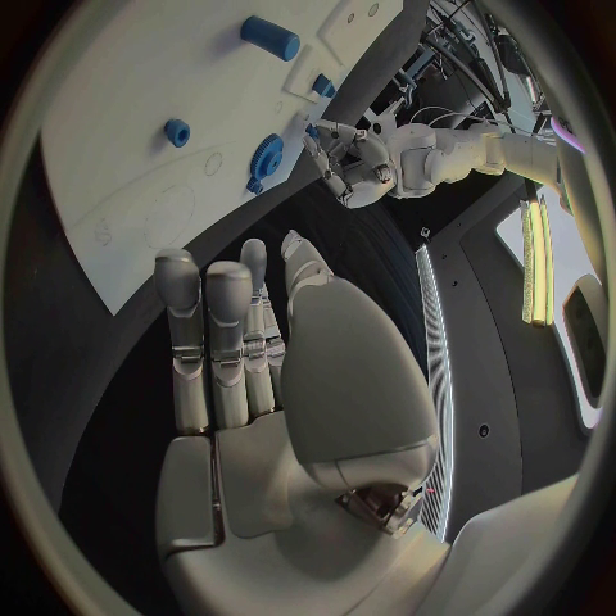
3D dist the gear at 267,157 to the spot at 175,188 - 133 mm
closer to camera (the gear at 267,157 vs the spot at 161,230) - The spot at 161,230
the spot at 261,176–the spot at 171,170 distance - 145 mm
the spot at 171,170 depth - 101 mm
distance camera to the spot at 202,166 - 131 mm
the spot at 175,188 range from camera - 119 mm
